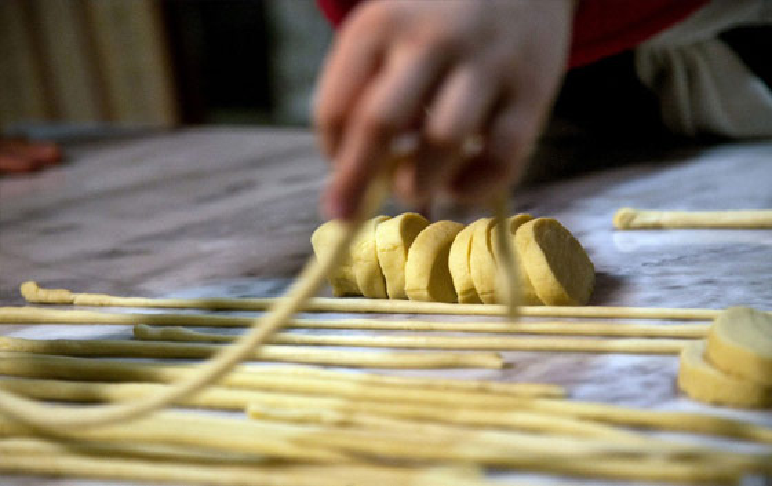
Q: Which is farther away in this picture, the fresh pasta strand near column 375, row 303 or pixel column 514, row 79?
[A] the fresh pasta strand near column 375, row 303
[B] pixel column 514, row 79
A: A
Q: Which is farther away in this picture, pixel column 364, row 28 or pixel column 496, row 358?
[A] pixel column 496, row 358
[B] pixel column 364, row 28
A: A
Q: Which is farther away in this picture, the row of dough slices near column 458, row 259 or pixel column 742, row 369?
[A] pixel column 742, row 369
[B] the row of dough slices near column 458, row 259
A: B
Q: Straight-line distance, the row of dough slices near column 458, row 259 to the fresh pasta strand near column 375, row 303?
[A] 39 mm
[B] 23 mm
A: A
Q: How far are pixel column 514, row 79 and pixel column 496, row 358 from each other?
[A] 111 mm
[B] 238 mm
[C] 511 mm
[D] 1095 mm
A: A
